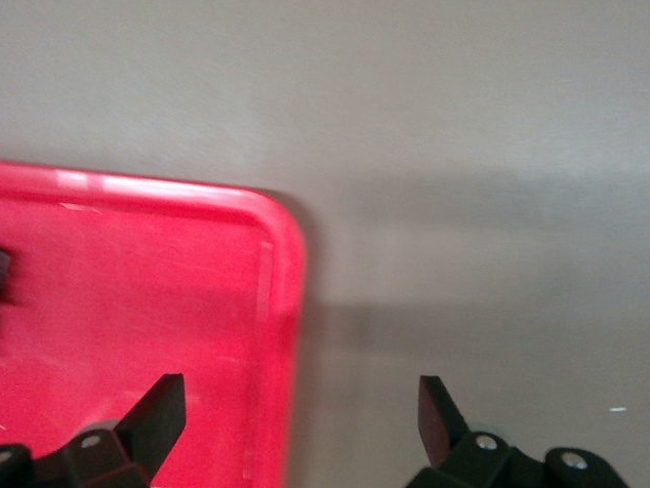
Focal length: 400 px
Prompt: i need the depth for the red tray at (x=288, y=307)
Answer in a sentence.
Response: Looking through the camera, the red tray at (x=288, y=307) is about 22.6 centimetres away.

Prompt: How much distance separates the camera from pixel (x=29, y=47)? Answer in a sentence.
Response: The depth at pixel (x=29, y=47) is 23.6 centimetres.

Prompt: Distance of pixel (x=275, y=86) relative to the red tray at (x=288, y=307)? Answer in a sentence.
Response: distance from the red tray at (x=288, y=307) to pixel (x=275, y=86) is roughly 12.9 centimetres

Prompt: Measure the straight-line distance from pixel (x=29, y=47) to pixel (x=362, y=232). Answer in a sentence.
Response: Between pixel (x=29, y=47) and pixel (x=362, y=232), the distance is 22.6 centimetres.

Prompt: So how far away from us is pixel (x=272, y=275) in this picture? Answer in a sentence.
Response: Pixel (x=272, y=275) sits 24.8 centimetres from the camera.

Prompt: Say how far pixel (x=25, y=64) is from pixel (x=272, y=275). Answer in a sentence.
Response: As the crow flies, pixel (x=25, y=64) to pixel (x=272, y=275) is 19.3 centimetres.

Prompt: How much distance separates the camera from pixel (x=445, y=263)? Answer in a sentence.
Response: From the lens, pixel (x=445, y=263) is about 25.0 centimetres away.

